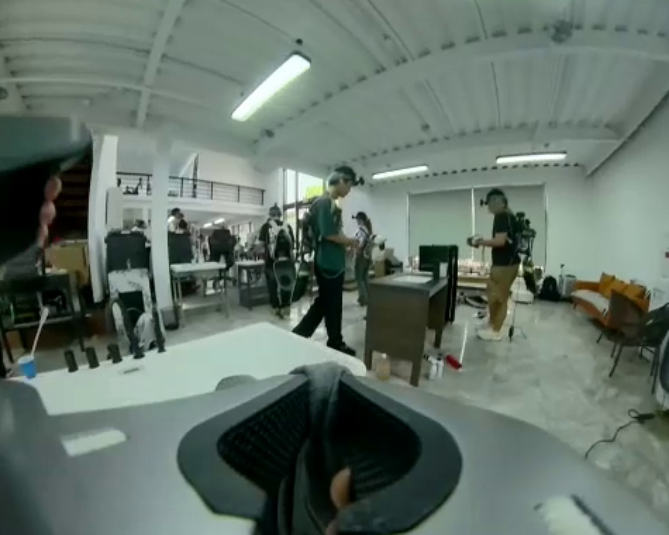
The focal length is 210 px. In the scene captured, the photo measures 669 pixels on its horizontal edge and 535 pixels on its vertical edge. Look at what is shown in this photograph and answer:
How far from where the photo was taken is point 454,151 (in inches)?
114.25

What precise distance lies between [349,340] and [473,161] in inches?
158.67

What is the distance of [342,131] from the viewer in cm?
293.4

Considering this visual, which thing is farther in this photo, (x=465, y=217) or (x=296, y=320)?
(x=465, y=217)

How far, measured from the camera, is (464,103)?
1968 millimetres

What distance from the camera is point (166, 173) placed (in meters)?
2.22

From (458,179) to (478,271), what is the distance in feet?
7.05

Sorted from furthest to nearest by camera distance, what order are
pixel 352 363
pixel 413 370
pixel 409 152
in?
1. pixel 409 152
2. pixel 413 370
3. pixel 352 363

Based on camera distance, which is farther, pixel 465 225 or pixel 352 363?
pixel 465 225

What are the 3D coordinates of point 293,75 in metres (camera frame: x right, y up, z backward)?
(-0.332, 1.637, -1.416)

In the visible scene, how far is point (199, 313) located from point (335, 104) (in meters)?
3.37

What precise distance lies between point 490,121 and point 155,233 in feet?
15.43

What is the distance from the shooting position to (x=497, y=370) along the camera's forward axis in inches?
55.44

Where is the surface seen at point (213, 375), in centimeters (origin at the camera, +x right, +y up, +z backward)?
(-52.2, -46.8, -77.8)

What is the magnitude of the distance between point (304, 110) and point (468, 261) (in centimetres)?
456.8

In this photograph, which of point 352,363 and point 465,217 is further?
point 465,217

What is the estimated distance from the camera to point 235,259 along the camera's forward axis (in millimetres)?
3958

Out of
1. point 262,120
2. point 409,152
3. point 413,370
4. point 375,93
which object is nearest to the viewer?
point 413,370

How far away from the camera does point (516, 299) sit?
309.9cm

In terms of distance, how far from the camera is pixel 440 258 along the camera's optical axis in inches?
90.78

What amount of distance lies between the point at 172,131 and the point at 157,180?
729 millimetres

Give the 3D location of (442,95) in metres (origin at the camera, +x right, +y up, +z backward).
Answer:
(1.266, 1.991, -1.904)

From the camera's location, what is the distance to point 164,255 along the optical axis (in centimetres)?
227.0
